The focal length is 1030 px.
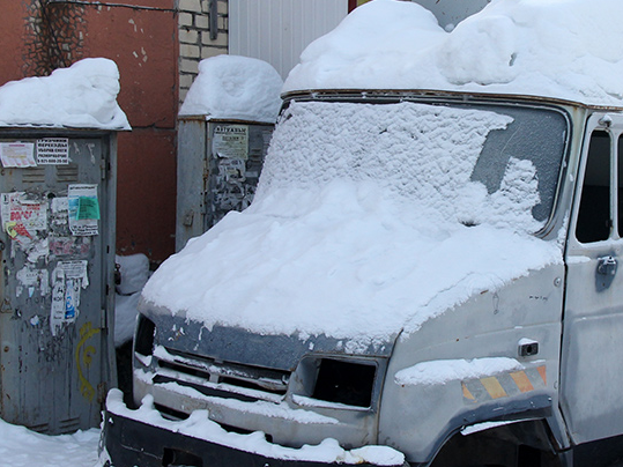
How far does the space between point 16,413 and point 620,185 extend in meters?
3.94

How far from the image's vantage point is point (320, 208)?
491 cm

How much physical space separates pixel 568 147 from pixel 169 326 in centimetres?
196

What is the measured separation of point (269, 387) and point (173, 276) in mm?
987

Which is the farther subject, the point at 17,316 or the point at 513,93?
the point at 17,316

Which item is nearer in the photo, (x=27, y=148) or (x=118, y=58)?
(x=27, y=148)

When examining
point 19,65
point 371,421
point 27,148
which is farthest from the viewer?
point 19,65

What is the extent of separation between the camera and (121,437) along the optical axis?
4.76 metres

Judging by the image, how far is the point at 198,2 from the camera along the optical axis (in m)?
9.17

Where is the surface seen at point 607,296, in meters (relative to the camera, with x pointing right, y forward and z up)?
(1.40, 4.79, -0.31)

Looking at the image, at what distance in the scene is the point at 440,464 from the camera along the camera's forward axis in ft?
14.8

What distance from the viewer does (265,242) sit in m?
4.83

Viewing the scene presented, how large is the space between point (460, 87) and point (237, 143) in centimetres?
324

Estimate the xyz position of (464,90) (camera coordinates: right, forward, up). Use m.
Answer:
(0.72, 4.82, 0.68)

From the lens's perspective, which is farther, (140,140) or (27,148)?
(140,140)

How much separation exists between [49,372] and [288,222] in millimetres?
2533

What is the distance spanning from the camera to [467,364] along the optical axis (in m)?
4.20

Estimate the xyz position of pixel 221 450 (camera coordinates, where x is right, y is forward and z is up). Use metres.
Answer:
(-0.35, 4.25, -0.86)

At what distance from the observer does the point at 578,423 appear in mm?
4719

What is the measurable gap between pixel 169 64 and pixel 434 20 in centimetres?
353

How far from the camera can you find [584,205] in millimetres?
4726

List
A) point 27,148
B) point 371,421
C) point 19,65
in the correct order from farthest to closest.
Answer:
1. point 19,65
2. point 27,148
3. point 371,421

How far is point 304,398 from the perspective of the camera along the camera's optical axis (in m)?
4.14
